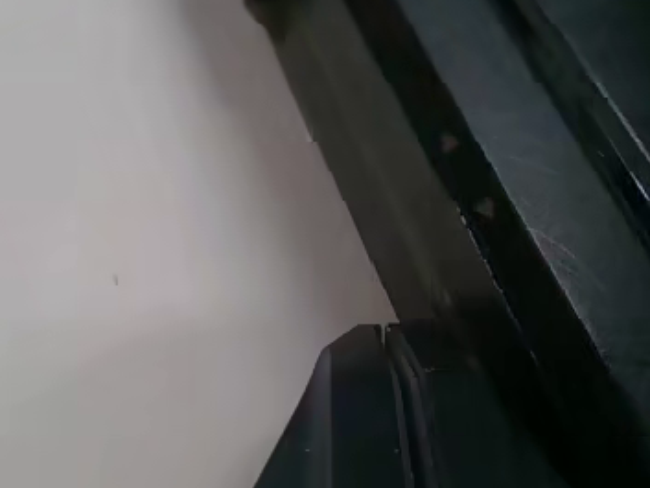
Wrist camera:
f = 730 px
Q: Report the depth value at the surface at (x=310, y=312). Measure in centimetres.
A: about 10.7 centimetres
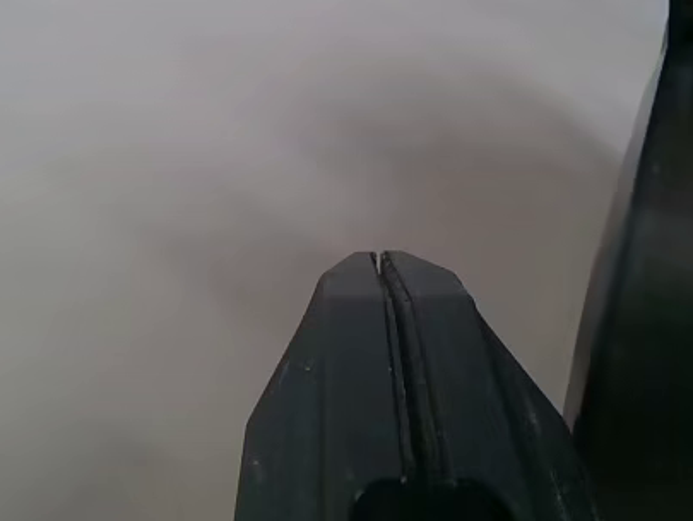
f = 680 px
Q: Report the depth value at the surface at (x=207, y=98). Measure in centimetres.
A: about 18.9 centimetres
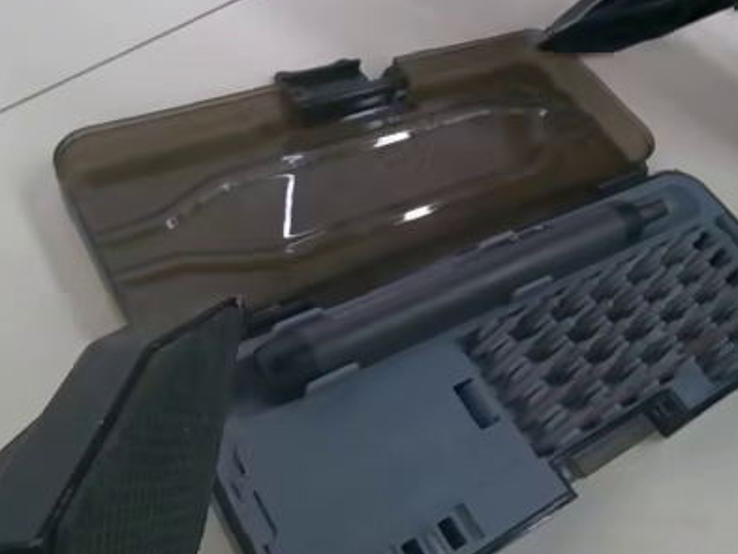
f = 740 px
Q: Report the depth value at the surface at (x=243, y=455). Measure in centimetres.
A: about 18.4 centimetres
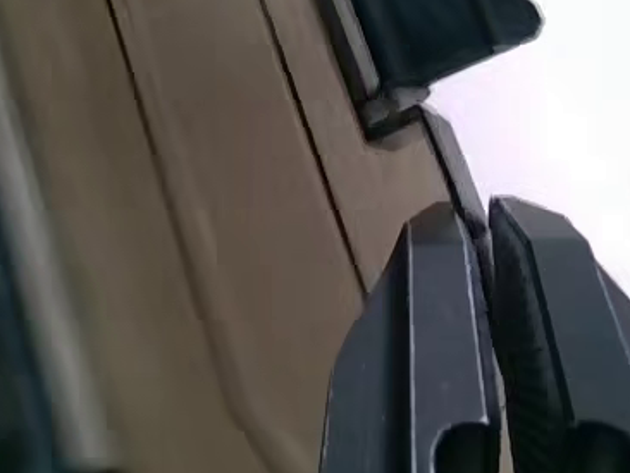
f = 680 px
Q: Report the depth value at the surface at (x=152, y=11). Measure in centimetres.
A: about 13.6 centimetres
